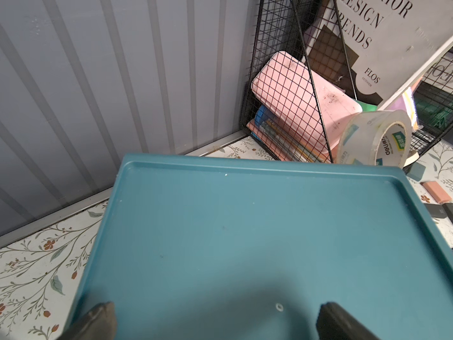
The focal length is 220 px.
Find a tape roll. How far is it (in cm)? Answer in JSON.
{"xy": [377, 132], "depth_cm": 29.6}
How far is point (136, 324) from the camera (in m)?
0.099
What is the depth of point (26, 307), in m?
0.293
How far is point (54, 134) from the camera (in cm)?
31.7
